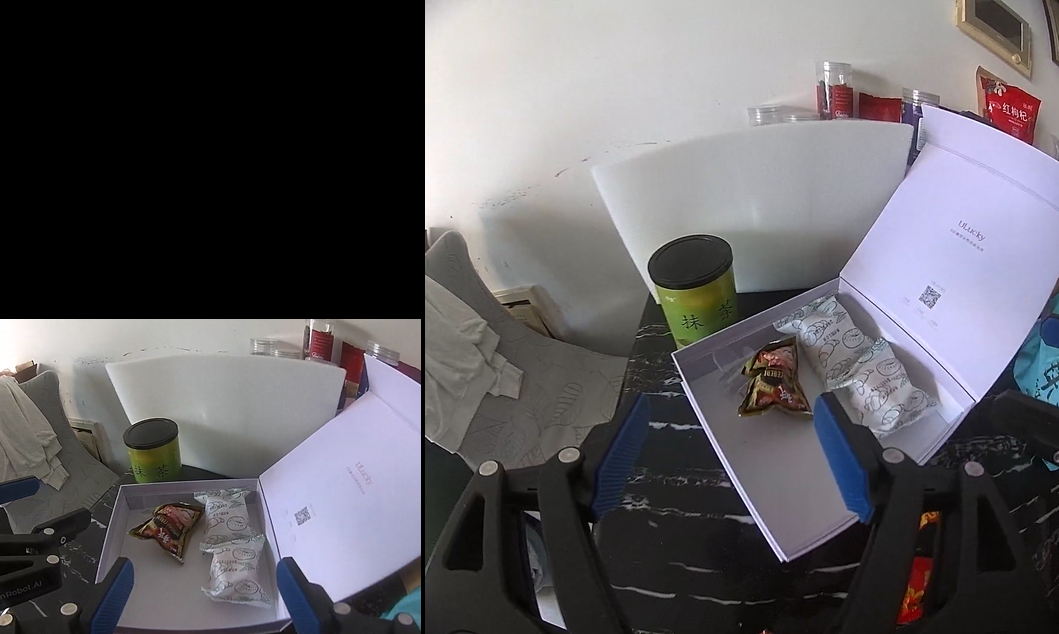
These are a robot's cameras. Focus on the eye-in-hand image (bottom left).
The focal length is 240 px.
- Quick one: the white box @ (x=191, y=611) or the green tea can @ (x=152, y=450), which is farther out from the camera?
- The green tea can sits farther back.
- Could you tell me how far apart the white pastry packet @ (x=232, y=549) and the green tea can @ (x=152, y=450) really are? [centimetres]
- Around 17.8 cm, point to point.
